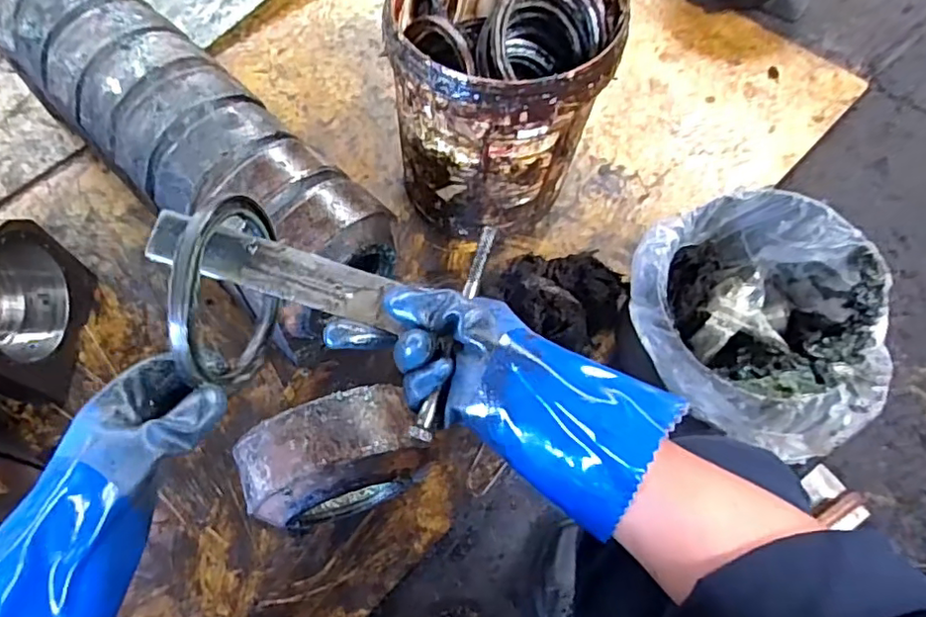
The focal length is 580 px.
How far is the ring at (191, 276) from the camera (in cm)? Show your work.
Edges: (225, 196), (225, 387)
Actual span ≈ 15.3 cm
Span in the image = 387 − 196 = 191 px
Distance from the camera = focal length × actual span ÷ span in the image = 580 × 15.3 ÷ 191 = 46.5 cm
